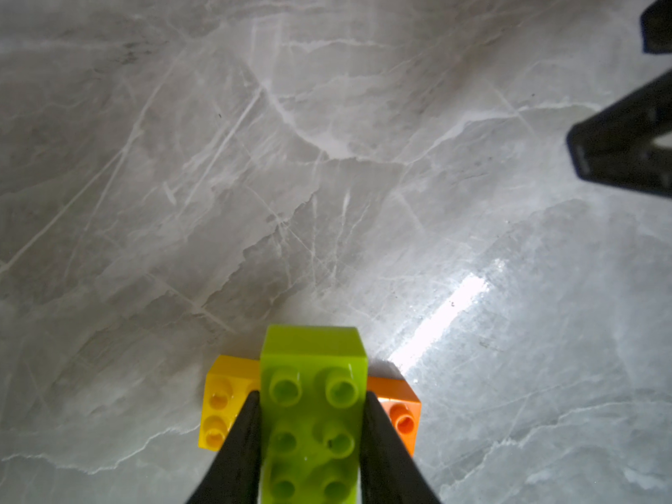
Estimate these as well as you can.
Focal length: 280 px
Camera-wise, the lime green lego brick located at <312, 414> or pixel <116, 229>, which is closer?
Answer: The lime green lego brick located at <312, 414>.
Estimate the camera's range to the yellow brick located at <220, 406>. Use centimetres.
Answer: ~11.9 centimetres.
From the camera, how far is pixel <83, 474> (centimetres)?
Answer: ~13.3 centimetres.
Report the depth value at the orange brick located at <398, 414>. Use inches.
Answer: ~5.0 inches.
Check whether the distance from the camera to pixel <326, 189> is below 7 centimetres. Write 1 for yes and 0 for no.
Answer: 0
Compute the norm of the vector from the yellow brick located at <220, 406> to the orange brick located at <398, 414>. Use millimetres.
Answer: ~78 millimetres.
